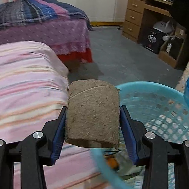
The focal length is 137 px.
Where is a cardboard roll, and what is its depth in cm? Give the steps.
Pixel: (92, 112)
Endpoints: (66, 113), (119, 114)
Apparent span = sqrt((119 - 66)^2 + (114 - 113)^2) = 53 px
True span: about 4.3 cm
Distance = focal length * true span / apparent span = 137 * 4.3 / 53 = 11.1 cm
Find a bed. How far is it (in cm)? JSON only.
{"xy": [16, 73], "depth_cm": 27.6}
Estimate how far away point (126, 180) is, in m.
0.271
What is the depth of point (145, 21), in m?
1.742
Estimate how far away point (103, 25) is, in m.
2.500
